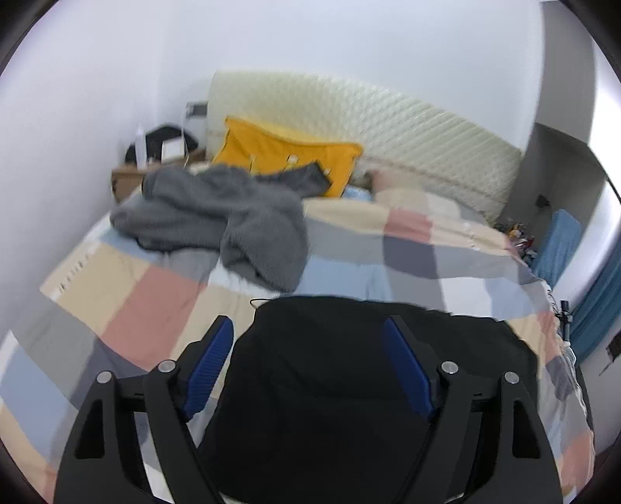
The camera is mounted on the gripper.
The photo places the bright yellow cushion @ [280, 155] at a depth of 96 centimeters.
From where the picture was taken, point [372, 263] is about 63 centimeters away.
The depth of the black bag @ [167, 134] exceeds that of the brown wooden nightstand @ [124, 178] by 17 centimeters.
